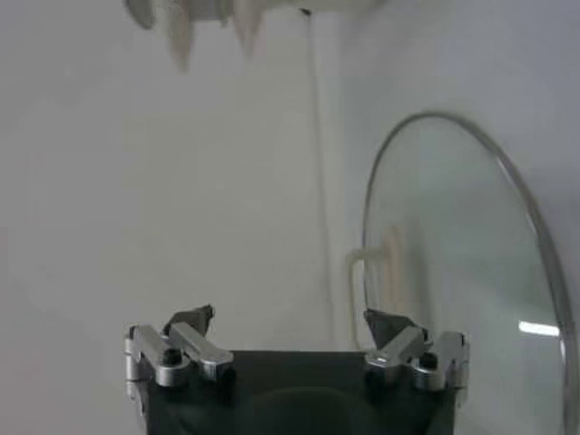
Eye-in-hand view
How long would a straight line from the spot at (110,109) to the spot at (76,322) be? Measure in centimetres.
35.7 cm.

Depth of the spot at (572,225) from the viewer? Measure in centimetres.
19.1 cm.

What's the straight distance from the spot at (286,86) over to the spot at (230,105)? Measure in centimetres.
9.9 cm.

Not the pixel distance, the real one: how far is the spot at (137,307) from the spot at (310,137)? Measure in centimetres.
40.8 cm.

From where this photo was taken, how far away is the spot at (310,137)? Measure in centimetres.
66.3 cm.

Give the depth of the spot at (137,307) relative to the camera. Measure in centimetres.
64.0 cm.

So how far away from us is the spot at (110,109) in this picture? Measure in centimetres.
62.4 cm.

